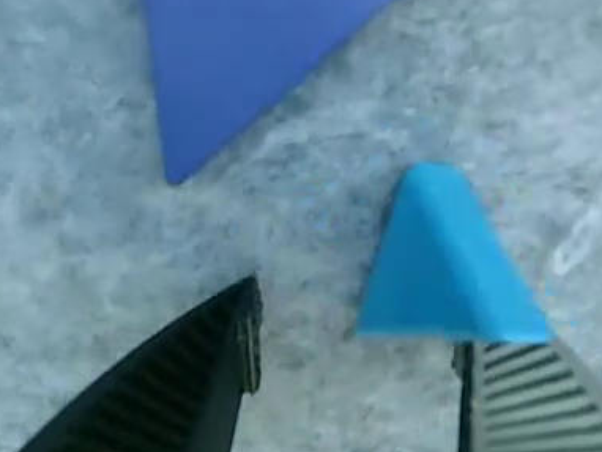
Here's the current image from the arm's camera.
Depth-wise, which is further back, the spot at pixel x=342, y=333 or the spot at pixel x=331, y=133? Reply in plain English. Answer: Between the spot at pixel x=342, y=333 and the spot at pixel x=331, y=133, the one lying at greater depth is the spot at pixel x=342, y=333.
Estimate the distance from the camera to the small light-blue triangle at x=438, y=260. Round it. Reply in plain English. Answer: The small light-blue triangle at x=438, y=260 appears at a camera distance of 9 centimetres.
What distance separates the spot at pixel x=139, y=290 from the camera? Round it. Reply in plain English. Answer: The distance between the lens and the spot at pixel x=139, y=290 is 12 centimetres.
